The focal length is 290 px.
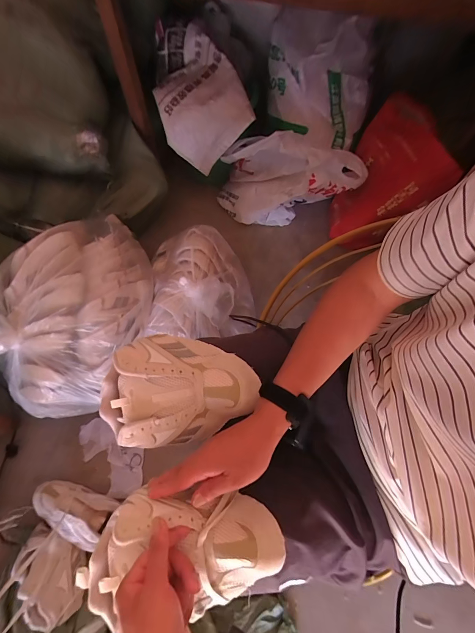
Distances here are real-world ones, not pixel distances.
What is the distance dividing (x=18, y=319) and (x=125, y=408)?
0.413m

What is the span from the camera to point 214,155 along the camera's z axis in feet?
3.438

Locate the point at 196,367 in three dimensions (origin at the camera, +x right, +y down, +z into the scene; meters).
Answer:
(-0.058, 0.072, 0.415)

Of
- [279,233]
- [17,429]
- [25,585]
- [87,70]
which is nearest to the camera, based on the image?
[25,585]

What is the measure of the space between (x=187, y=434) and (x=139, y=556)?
139mm

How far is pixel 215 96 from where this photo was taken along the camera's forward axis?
908 millimetres

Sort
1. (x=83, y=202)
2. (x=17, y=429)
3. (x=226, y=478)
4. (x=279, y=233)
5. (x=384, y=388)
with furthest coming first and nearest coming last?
1. (x=279, y=233)
2. (x=83, y=202)
3. (x=17, y=429)
4. (x=384, y=388)
5. (x=226, y=478)

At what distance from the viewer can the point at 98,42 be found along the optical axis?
73.9cm

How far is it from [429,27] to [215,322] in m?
0.865

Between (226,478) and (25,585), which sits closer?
(226,478)

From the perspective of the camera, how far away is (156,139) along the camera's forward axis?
3.302ft

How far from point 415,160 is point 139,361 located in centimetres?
94.3

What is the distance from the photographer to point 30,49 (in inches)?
25.34

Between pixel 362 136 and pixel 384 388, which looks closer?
pixel 384 388

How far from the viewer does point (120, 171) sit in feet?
3.285

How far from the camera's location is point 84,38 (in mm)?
724

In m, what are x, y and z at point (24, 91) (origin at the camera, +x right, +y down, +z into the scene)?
(-0.485, -0.511, 0.667)

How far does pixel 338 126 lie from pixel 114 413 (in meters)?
1.002

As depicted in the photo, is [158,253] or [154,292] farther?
[158,253]

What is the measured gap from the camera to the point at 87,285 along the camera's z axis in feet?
2.275

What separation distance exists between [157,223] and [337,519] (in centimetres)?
112.5

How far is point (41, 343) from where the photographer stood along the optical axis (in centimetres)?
62.3

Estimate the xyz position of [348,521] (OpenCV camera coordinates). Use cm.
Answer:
(14.4, 26.6, 38.0)
